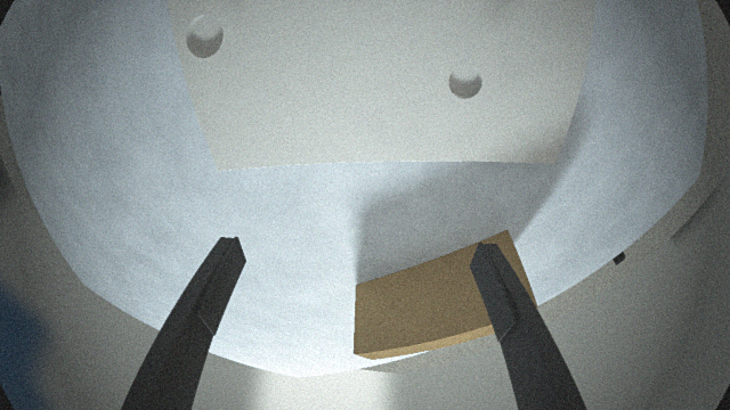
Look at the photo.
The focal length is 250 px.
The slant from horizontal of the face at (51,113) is 0°.
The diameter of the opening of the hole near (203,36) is 2.3 cm.
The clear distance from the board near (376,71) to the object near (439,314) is 7.2 cm.
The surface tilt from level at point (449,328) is 89°.
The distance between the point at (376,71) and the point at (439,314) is 17.1 cm.
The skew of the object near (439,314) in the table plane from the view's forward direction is 56°.
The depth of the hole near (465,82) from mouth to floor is 0.5 cm.
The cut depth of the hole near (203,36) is 0.6 cm.
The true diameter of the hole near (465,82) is 1.7 cm.
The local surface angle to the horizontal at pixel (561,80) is 0°.
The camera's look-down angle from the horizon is 47°.
